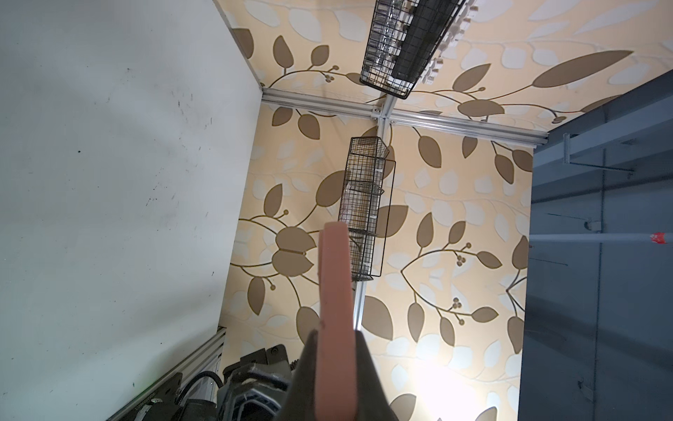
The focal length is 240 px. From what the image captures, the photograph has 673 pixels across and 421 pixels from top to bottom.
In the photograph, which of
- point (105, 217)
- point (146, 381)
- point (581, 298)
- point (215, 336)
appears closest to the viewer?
point (105, 217)

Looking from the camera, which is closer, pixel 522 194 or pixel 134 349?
pixel 134 349

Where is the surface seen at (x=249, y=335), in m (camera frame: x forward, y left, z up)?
(0.750, 0.276, -0.372)

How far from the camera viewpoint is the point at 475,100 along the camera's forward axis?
68.2cm

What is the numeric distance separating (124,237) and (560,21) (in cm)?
81.7

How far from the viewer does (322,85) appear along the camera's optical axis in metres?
0.736

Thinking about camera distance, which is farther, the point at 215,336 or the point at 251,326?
the point at 251,326

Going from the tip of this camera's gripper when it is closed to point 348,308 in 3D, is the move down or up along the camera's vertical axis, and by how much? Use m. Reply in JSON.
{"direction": "up", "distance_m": 0.021}

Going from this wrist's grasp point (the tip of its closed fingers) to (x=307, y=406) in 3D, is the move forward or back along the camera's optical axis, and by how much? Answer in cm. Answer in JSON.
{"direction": "back", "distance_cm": 3.4}

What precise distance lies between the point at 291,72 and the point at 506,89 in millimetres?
594

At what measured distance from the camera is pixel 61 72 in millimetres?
247

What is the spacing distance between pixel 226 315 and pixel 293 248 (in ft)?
0.953

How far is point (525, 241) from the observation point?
77.5cm

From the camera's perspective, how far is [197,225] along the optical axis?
20.51 inches

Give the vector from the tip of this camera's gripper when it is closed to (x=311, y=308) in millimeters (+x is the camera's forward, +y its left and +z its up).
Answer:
(663, 79, -244)

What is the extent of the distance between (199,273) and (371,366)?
1.951ft

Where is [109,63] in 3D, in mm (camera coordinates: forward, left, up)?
(292, 283, 171)

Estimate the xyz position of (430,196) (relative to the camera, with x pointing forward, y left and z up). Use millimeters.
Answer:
(786, -317, 44)

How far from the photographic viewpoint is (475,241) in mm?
772

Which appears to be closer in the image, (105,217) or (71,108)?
(71,108)

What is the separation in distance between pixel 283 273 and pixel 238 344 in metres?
0.249

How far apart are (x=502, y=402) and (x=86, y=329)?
101.8cm

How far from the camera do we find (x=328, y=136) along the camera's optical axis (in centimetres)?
82.0

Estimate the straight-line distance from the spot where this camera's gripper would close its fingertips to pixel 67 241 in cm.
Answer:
36.4

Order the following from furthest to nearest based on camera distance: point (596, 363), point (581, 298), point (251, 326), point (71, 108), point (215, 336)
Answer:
point (581, 298), point (596, 363), point (251, 326), point (215, 336), point (71, 108)

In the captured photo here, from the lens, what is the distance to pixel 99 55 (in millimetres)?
280

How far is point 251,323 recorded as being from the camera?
754 mm
